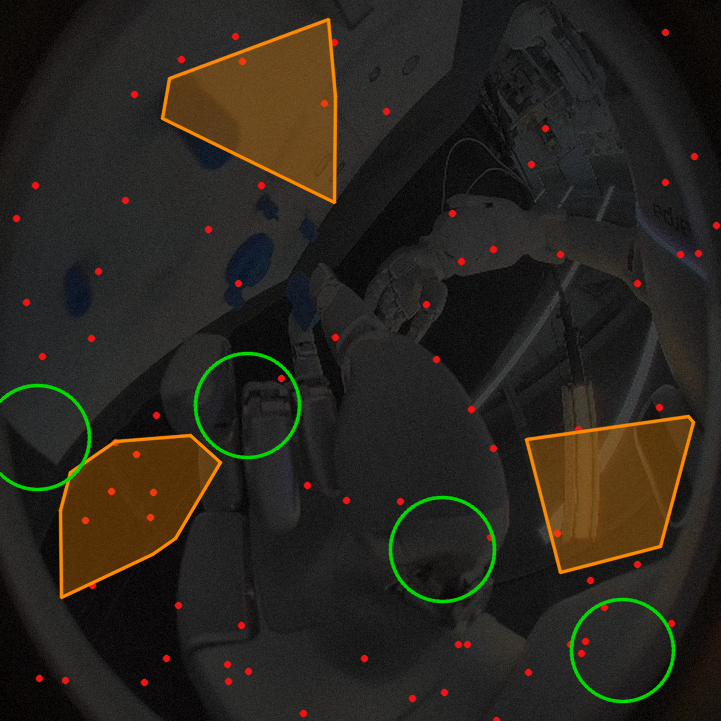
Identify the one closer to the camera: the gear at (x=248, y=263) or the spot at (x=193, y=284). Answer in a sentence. For the gear at (x=248, y=263) versus the spot at (x=193, y=284), closer to the camera is the spot at (x=193, y=284).
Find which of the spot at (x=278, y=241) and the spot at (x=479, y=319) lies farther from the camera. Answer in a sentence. Between the spot at (x=278, y=241) and the spot at (x=479, y=319), the one lying at greater depth is the spot at (x=479, y=319).
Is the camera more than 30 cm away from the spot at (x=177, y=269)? nope
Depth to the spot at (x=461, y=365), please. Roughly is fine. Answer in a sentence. The distance between the lens and the spot at (x=461, y=365) is 114 cm.
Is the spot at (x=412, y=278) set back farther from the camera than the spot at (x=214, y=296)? yep
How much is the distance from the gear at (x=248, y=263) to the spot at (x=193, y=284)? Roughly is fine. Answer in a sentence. The distance from the gear at (x=248, y=263) to the spot at (x=193, y=284) is 6 cm.
